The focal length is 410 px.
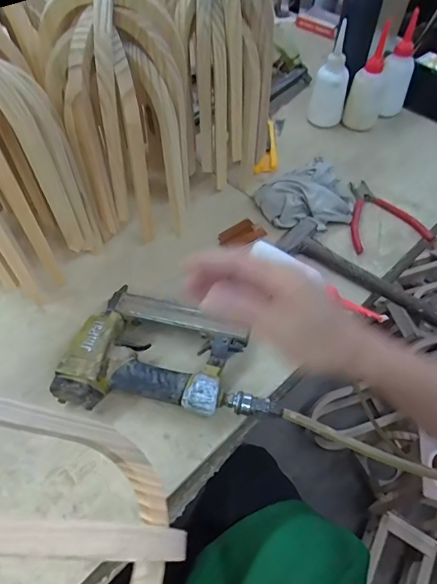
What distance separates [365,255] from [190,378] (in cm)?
31.5

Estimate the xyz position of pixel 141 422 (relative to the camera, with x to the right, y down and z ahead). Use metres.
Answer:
(-0.082, 0.139, 0.434)

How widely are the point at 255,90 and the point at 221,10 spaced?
0.343ft

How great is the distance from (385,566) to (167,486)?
2.724 ft

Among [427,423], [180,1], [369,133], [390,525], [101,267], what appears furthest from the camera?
[390,525]

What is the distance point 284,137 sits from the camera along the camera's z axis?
0.758 m

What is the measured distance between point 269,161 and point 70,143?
350mm

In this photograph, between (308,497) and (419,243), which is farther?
(308,497)

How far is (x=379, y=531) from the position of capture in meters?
0.900

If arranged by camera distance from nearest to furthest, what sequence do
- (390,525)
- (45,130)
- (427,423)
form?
1. (427,423)
2. (45,130)
3. (390,525)

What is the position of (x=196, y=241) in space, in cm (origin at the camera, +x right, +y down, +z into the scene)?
(-3.3, -7.3, 59.1)

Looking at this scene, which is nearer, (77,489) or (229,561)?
(77,489)

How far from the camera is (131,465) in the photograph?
30.7cm

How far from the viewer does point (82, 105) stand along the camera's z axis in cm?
41.8

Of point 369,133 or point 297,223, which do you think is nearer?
point 297,223

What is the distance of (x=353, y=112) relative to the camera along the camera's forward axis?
2.454 ft

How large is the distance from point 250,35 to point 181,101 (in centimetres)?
12.5

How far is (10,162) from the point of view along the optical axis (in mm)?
386

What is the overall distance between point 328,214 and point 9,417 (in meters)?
0.486

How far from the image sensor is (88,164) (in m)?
0.477

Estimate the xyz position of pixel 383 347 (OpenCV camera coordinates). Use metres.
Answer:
(0.118, 0.040, 0.291)

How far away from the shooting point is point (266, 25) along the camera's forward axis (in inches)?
19.48

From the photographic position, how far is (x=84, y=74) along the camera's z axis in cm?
40.2
